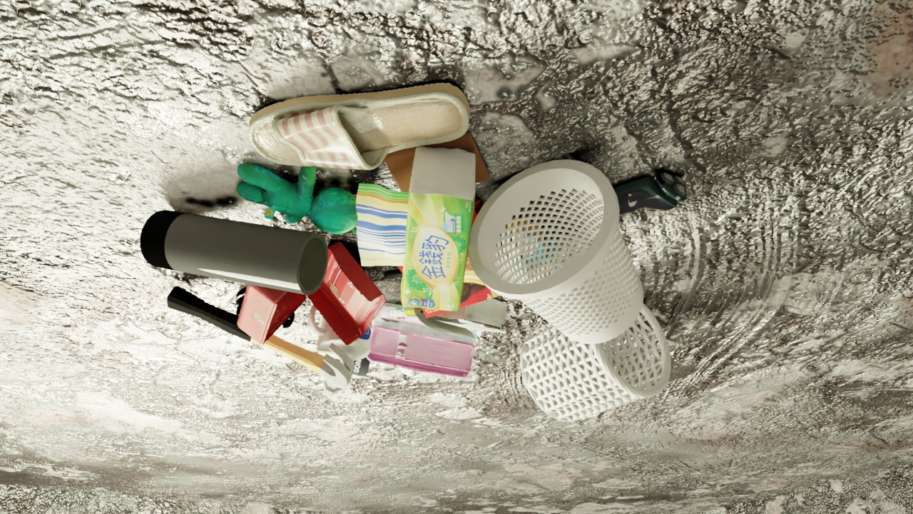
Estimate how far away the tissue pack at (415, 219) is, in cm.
82.6
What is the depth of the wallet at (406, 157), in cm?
84.1
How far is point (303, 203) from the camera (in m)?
0.834
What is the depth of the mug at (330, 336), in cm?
114.4
